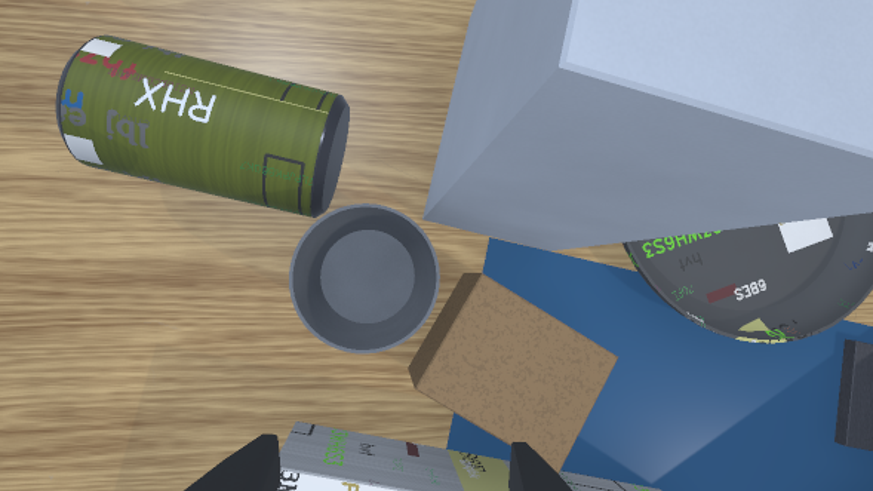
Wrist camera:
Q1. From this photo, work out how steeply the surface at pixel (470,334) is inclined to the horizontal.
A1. 0°

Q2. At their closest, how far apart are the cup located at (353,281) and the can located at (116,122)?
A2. 0.9 centimetres

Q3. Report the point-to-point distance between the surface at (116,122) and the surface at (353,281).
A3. 13.9 centimetres

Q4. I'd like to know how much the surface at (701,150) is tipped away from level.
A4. 90°

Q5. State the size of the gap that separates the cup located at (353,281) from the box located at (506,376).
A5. 1.5 centimetres

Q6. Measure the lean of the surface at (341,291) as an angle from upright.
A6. 90°

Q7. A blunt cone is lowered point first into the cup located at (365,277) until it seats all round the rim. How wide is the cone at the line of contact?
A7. 6.3 centimetres

